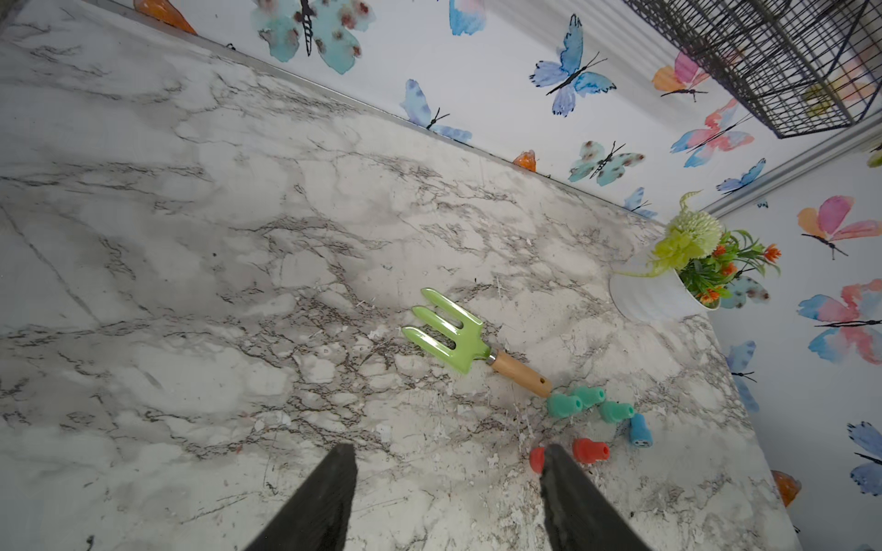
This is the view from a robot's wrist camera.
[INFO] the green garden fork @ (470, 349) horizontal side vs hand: Right.
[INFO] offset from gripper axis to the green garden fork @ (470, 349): Right by 3.0 cm, down by 14.5 cm.
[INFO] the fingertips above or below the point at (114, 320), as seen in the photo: Below.
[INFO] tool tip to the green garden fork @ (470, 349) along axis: 23.1 cm.
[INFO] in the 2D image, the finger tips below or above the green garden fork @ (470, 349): Below.
